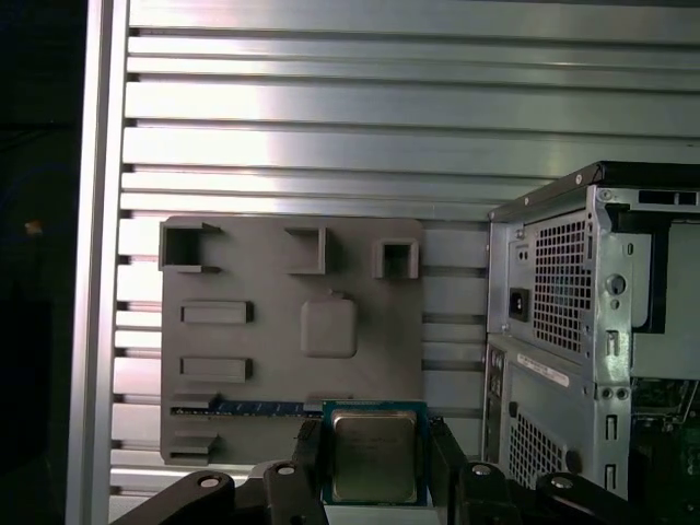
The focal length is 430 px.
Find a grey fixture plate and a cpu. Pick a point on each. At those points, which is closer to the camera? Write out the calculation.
Grey fixture plate: pixel (263, 362), depth ≈ 36.2 cm
Cpu: pixel (374, 454), depth ≈ 15.0 cm
Comparison: 15.0 < 36.2
Answer: cpu
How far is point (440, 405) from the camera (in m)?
0.366
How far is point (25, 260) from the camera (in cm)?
122.9
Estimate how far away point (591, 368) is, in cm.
19.8
